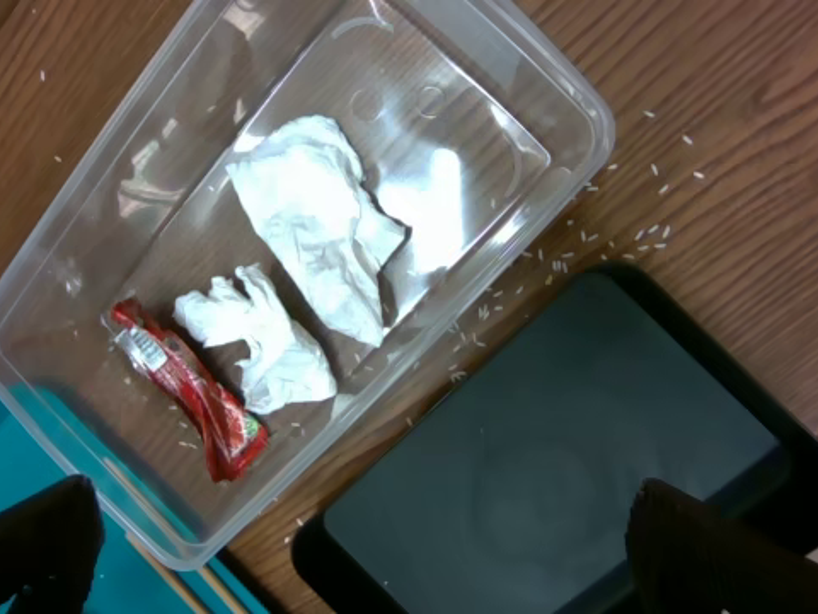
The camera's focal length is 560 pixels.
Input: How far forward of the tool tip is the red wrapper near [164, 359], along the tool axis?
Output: 24.2 cm
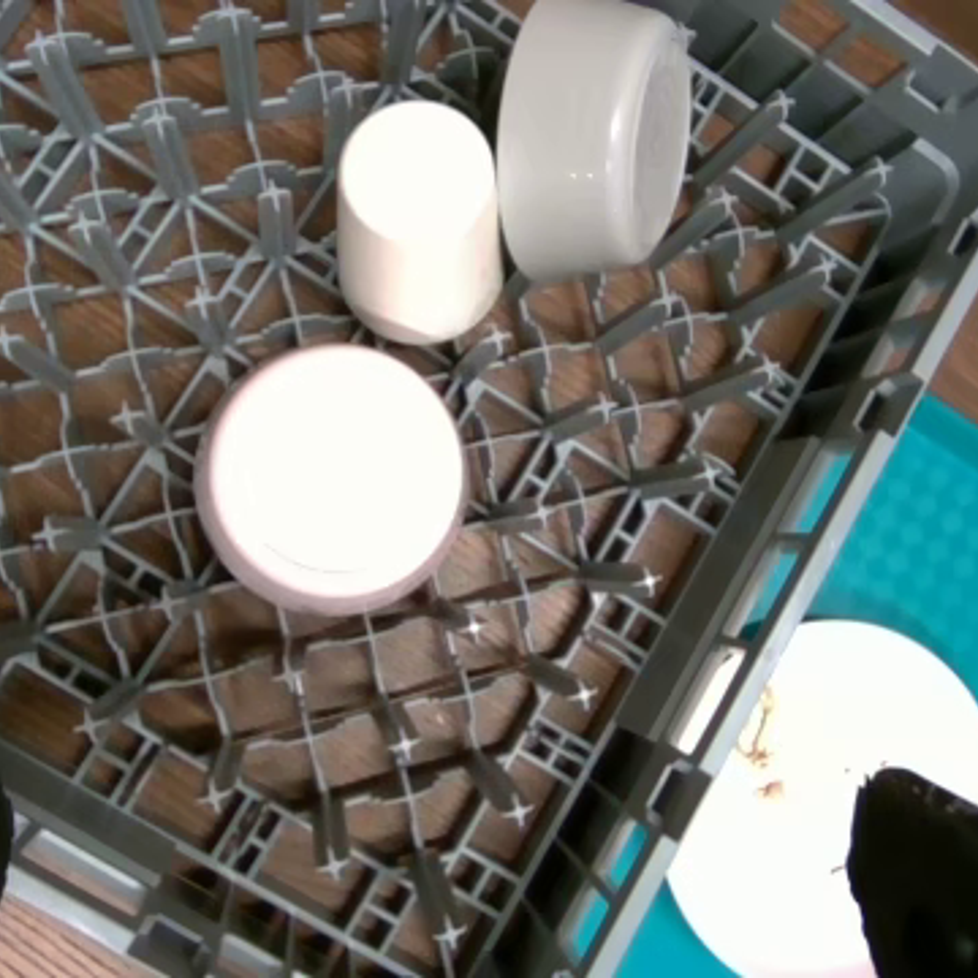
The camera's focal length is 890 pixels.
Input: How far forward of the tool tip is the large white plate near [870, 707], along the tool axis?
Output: 28.9 cm
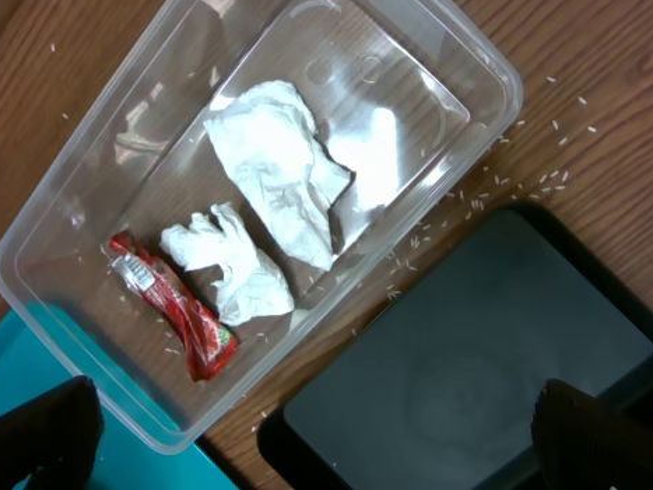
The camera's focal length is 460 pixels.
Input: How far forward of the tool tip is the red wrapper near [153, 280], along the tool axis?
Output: 24.5 cm
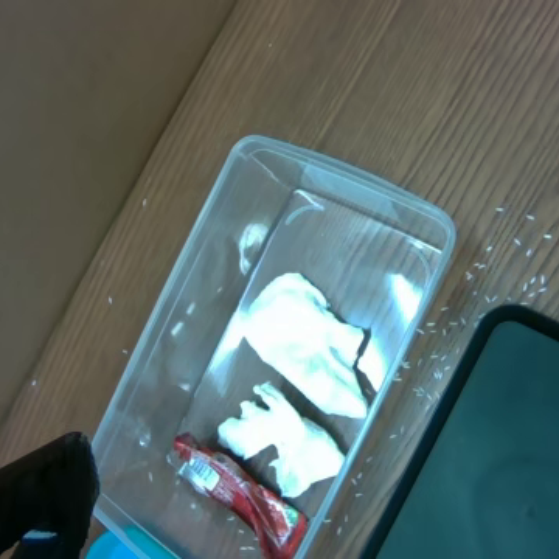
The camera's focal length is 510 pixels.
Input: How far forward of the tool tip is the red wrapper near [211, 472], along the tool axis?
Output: 25.0 cm
